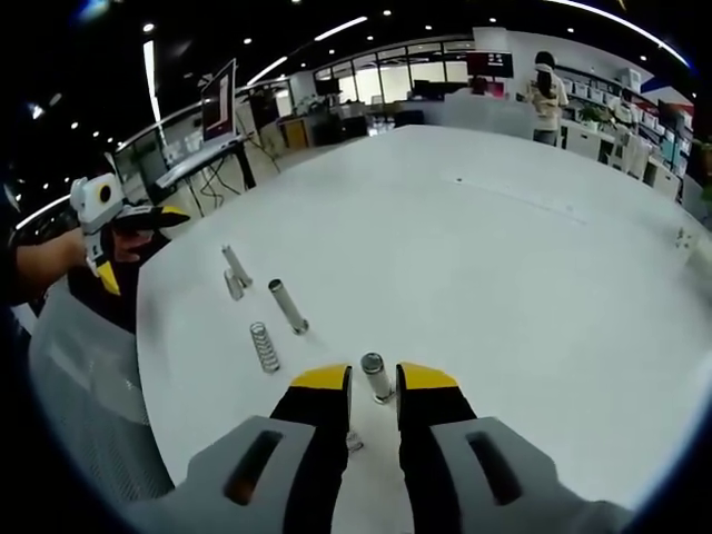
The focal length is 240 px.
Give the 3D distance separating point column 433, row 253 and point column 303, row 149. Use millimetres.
roughly 5000 millimetres
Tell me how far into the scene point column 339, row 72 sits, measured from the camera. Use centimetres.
roughly 439.7 centimetres
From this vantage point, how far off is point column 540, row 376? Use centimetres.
roughly 12.7 centimetres
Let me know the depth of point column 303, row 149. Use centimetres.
roughly 443.5 centimetres
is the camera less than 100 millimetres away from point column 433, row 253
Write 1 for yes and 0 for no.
0
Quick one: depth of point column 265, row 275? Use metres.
roughly 0.275 metres
